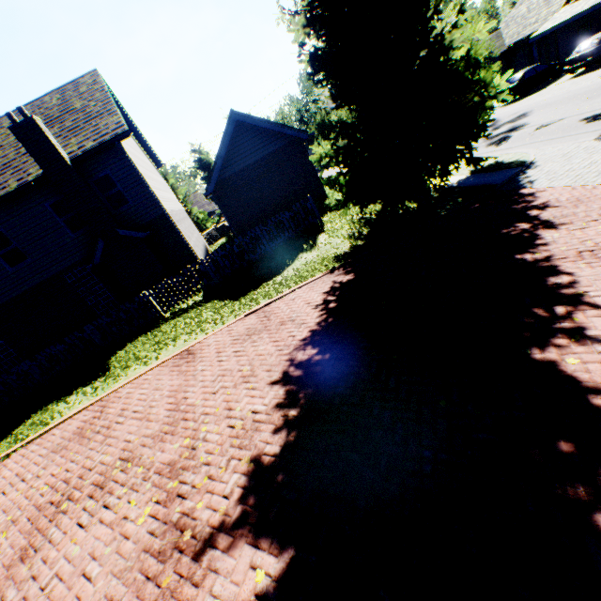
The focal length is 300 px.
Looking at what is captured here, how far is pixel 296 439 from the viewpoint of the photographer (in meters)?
4.28

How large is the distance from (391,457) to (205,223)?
39172 mm

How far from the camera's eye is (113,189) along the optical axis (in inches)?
543

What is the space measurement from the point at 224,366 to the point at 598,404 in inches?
245

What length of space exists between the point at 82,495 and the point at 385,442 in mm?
5343

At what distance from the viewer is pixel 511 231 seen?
295 inches

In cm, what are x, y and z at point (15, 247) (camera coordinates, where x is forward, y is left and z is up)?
(1347, 1277, 238)

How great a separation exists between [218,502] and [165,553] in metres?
0.75

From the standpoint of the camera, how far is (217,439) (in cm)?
493

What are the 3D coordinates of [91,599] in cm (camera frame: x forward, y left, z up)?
(351, 244, -350)

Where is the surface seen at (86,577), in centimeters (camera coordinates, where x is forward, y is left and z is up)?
(379, 269, -350)

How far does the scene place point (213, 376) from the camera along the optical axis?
22.4 ft

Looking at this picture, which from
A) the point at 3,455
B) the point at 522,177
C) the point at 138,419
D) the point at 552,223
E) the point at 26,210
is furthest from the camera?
the point at 26,210

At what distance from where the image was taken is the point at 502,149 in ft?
47.8

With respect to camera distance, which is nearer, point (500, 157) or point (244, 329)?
point (244, 329)

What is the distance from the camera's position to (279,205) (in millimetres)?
15664

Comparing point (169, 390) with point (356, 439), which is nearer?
point (356, 439)

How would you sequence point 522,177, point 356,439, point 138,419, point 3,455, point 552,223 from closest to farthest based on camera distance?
point 356,439, point 138,419, point 552,223, point 3,455, point 522,177

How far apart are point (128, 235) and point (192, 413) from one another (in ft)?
35.4

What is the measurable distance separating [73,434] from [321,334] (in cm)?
664

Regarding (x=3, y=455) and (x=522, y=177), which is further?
(x=522, y=177)

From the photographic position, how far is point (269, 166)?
1500 centimetres

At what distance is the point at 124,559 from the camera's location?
12.4ft
